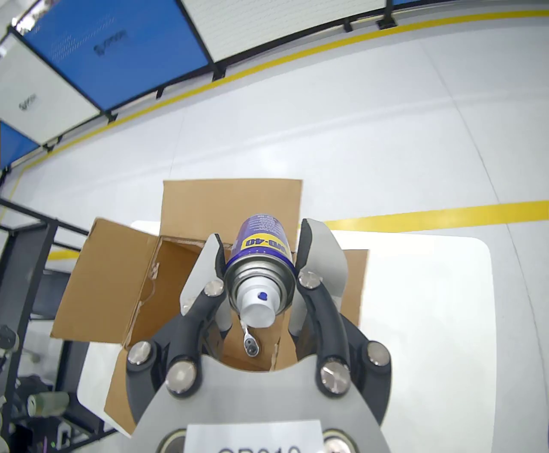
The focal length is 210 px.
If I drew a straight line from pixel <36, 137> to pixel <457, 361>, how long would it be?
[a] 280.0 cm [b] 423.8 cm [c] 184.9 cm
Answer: [b] 423.8 cm
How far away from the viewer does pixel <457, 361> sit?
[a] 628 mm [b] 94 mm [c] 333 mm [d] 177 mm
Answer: [c] 333 mm
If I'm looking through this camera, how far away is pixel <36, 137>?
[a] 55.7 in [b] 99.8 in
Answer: [b] 99.8 in
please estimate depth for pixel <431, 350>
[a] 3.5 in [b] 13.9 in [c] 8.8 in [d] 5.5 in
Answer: [b] 13.9 in
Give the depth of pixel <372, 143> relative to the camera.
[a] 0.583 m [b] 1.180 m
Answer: [b] 1.180 m
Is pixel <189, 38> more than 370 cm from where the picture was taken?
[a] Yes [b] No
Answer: [b] No
